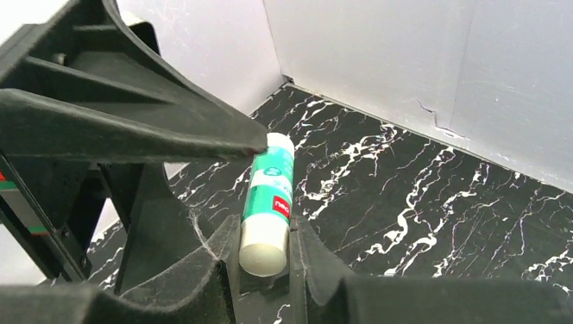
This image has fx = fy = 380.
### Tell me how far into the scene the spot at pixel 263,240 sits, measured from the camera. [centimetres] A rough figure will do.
13 centimetres

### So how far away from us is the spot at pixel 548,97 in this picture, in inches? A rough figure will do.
19 inches

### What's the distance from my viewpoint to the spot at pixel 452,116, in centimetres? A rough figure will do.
61 centimetres

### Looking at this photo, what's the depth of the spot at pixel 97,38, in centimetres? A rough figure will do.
15 centimetres

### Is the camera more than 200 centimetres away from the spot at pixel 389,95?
no

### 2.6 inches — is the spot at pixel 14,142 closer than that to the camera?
no

